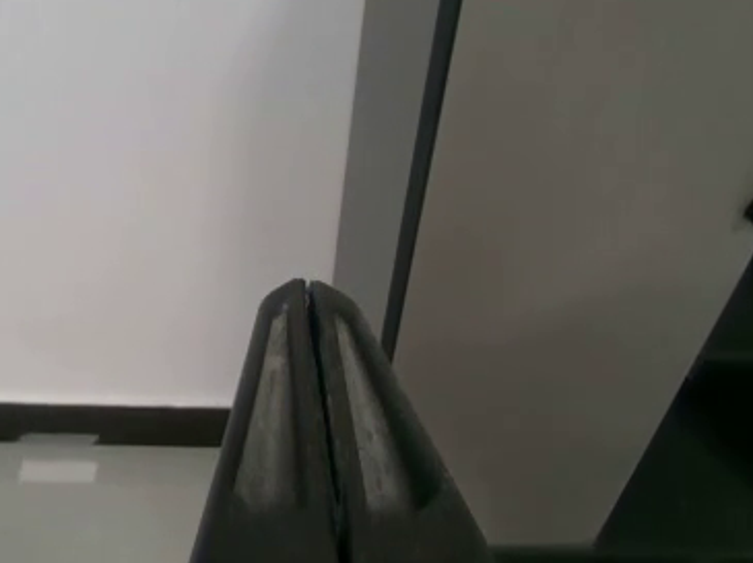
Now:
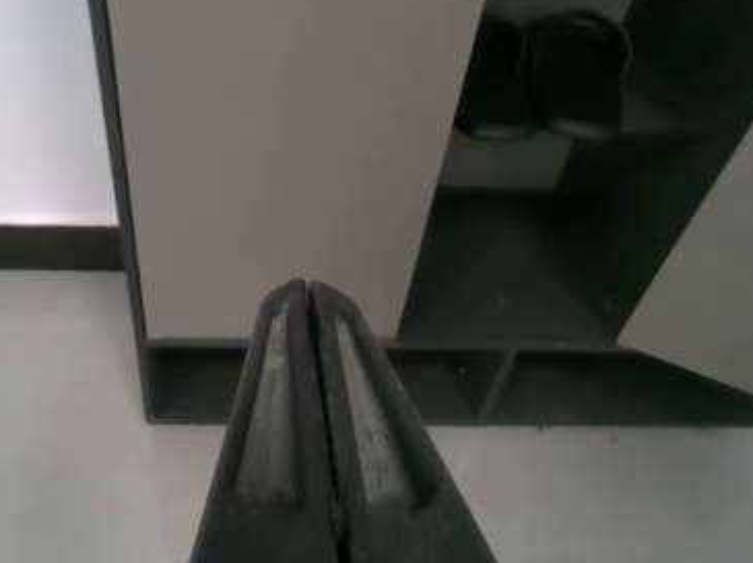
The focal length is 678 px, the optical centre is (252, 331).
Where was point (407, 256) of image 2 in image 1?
[629, 481]
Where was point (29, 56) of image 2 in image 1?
[227, 263]
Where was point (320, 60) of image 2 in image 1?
[598, 329]
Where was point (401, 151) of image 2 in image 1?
[649, 398]
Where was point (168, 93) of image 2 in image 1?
[452, 355]
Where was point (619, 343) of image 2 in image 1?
out of view
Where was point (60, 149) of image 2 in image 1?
[236, 340]
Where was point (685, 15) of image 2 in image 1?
out of view
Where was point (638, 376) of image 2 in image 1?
out of view
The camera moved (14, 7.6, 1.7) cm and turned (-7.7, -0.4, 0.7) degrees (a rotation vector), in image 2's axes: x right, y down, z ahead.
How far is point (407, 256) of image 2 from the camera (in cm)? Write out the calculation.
Same point in image 1: (629, 481)
Lens distortion: small
With the camera's turn undone = (629, 481) rotated by (7.7, 0.4, -0.7) degrees = (629, 383)
Parallax in x = 629 - 407 = 222 px
Pixels from centre = 629 - 252 = 377 px
Depth = (focal length × move right - pixels from centre × move ahead) / parallax = (678 × 14 - 377 × 1.7) / 222 = (9492 - 640.9) / 222 = 8851.1 / 222 = 39.9 cm
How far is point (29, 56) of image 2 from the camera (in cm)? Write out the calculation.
Same point in image 1: (227, 263)
Lens distortion: small
With the camera's turn undone = (227, 263) rotated by (7.7, 0.4, -0.7) degrees = (230, 169)
Parallax in x = 230 - 29 = 201 px
Pixels from centre = 230 - 252 = -22 px
Depth = (focal length × move right - pixels from centre × move ahead) / parallax = (678 × 14 - (-22) × 1.7) / 201 = (9492 - (-37.4)) / 201 = 9529.4 / 201 = 47.4 cm
